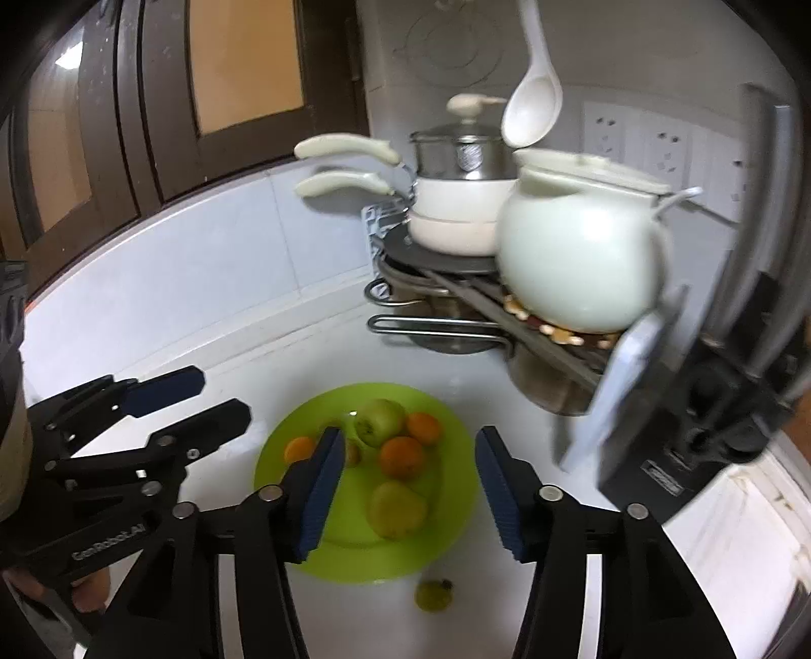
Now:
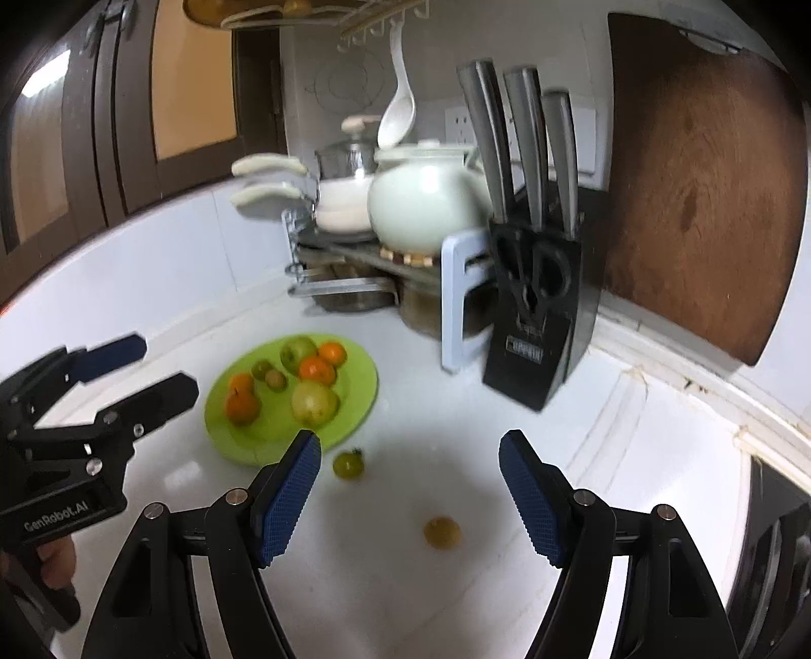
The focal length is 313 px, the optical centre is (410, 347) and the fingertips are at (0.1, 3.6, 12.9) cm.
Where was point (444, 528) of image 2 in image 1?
out of view
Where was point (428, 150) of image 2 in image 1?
[597, 174]
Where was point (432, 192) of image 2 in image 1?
[600, 244]
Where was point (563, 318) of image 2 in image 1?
[720, 462]
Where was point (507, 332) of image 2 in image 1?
[650, 456]
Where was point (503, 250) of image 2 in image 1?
[703, 387]
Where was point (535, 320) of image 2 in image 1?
[690, 456]
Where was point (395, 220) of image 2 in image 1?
[538, 273]
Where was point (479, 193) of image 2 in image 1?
[664, 259]
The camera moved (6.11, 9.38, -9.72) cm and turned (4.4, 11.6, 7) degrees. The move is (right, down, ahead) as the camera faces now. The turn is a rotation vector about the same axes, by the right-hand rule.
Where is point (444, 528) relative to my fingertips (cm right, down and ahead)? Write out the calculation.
In image 1: out of view, so can't triangulate
Depth by eye ≈ 20.2 cm
Right of the camera ≈ 2.5 cm
Down from the camera ≈ 13.3 cm
Offset = (right, down, depth) - fingertips = (2.5, 13.3, 20.2) - (0.1, 3.6, 12.9) = (2.4, 9.7, 7.3) cm
Would closing now pinch that exact spot? no
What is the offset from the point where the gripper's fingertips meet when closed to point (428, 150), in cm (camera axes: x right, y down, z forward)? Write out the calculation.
In image 1: (597, 174)
Lens distortion: too large to triangulate
Depth by eye ≈ 26.5 cm
Right of the camera ≈ 1.7 cm
Down from the camera ≈ -19.6 cm
Offset = (right, down, depth) - fingertips = (1.7, -19.6, 26.5) - (0.1, 3.6, 12.9) = (1.6, -23.2, 13.6) cm
Would closing now pinch that exact spot? no
